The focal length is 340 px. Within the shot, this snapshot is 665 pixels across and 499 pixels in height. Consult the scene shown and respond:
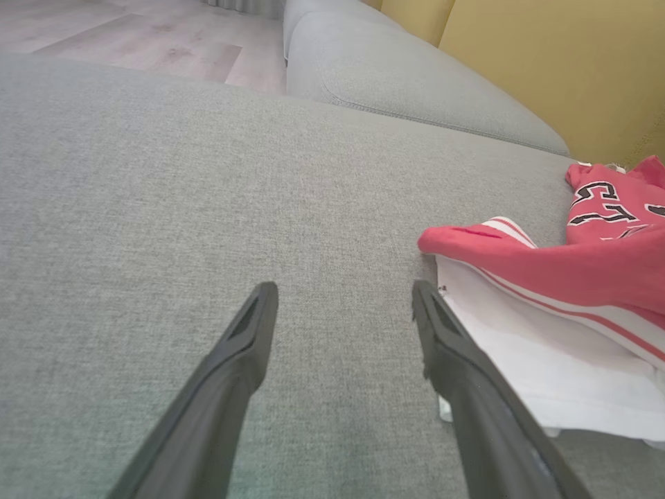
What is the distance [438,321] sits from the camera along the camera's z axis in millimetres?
86

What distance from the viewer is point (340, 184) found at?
229 millimetres

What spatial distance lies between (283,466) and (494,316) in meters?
0.12

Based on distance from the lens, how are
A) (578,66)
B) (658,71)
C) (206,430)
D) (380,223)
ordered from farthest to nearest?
(578,66), (658,71), (380,223), (206,430)

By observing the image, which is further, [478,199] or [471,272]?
[478,199]

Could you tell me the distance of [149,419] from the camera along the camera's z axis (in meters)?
0.11

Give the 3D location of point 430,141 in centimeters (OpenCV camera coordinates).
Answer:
(9.9, -10.9, 34.3)

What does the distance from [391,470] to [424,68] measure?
834 mm

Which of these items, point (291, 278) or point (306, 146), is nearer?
point (291, 278)

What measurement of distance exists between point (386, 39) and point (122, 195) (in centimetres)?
103.1

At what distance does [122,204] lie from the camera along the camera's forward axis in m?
0.17

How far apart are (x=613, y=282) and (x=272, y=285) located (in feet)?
0.50

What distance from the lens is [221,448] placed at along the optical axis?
0.07 metres

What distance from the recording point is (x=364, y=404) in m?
0.13

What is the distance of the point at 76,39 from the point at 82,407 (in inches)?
79.58

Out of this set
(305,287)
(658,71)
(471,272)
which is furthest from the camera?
(658,71)

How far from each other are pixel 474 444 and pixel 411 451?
2.63 inches

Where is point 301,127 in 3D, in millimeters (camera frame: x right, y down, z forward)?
(-26, -103, 293)

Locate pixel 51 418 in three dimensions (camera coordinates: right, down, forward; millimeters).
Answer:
(-89, 54, 104)

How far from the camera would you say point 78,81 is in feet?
0.93

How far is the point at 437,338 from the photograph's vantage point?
8.1 cm

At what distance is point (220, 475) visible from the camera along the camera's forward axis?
0.07 metres

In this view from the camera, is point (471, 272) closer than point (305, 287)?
No
